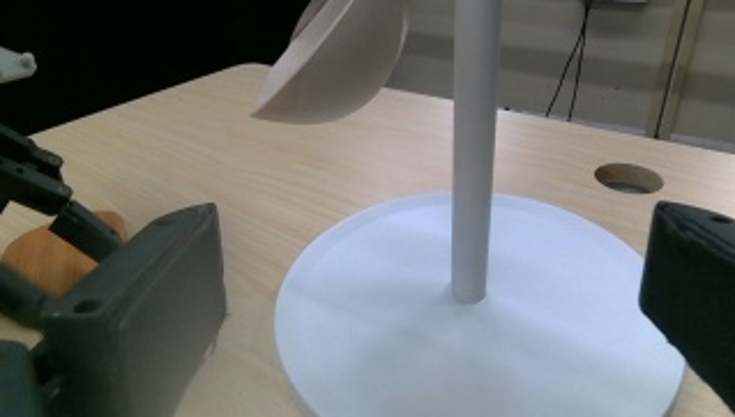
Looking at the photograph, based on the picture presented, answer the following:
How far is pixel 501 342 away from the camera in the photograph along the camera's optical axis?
9.42 inches

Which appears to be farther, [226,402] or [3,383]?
[226,402]

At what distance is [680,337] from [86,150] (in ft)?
1.772

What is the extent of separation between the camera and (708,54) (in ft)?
3.938

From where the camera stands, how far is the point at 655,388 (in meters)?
0.209

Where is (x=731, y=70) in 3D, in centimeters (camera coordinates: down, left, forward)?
(-34.2, -90.0, 118.7)

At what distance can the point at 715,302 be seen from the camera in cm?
7.8

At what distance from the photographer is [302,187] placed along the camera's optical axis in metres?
0.403

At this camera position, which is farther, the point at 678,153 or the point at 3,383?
the point at 678,153

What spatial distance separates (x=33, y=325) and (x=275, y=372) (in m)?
0.121

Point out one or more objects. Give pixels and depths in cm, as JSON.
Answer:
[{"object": "pole", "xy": [478, 102], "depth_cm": 20.8}]

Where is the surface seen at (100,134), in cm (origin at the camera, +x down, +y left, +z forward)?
(-7.9, 28.4, 54.0)

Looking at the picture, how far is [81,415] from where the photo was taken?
67mm

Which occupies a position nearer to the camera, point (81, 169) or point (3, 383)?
point (3, 383)

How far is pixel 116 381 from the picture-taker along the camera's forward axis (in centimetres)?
6.5

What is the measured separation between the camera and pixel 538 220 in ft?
1.057

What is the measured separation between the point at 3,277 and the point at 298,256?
6.00 inches

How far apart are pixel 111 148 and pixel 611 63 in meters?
1.291
